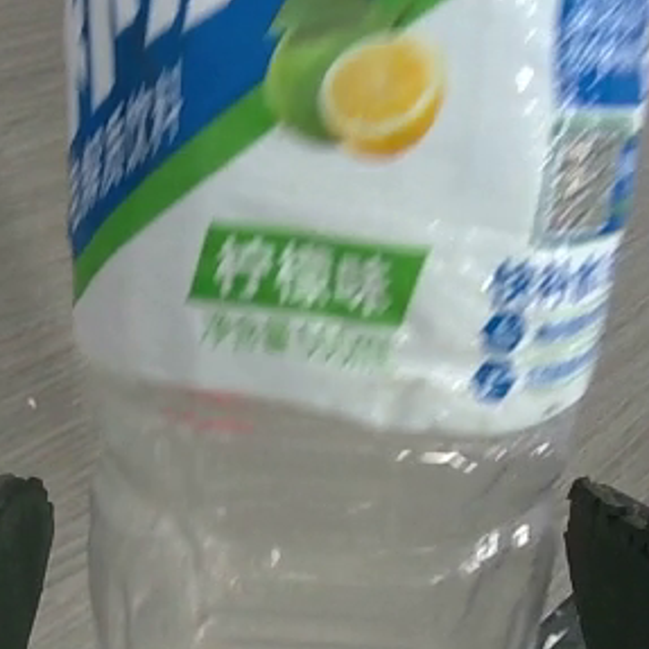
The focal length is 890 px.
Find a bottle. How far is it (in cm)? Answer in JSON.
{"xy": [358, 66], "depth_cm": 8.2}
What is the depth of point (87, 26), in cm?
9.1
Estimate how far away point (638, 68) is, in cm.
8.8
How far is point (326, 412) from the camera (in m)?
0.098
